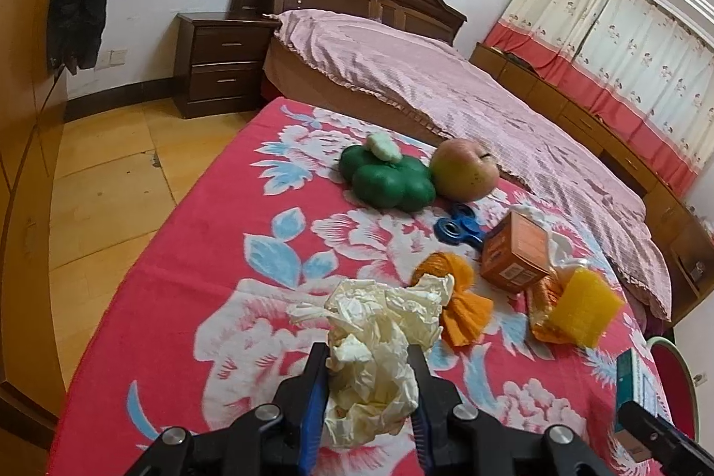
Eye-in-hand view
To get the orange box at x=514, y=257 over to the green toy at x=388, y=180, would it have to go right or left in the image? left
Which way, up or down in the image, would the orange box at x=514, y=257 have to slide to end up at the apple at x=462, y=168? up
the spot where the apple at x=462, y=168 is: what camera-relative move (left/right, up/down, forward/back) gets the green toy at x=388, y=180 there? In centimeters, please. Positive means left and down and forward. (-7.4, -2.2, +2.5)
